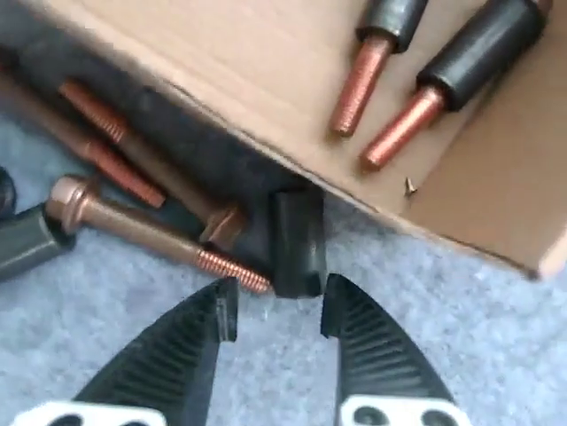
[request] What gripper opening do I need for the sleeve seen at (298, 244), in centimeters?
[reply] ~1.8 cm.
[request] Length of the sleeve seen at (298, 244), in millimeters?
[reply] ~34 mm.
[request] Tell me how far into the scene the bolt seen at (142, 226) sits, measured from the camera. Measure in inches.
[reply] ~5.1 in.
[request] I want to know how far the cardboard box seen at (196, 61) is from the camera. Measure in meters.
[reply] ~0.133 m.
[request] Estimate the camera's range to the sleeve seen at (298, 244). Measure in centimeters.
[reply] ~12.6 cm.
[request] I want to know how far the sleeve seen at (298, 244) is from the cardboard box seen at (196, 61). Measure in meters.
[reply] ~0.069 m.
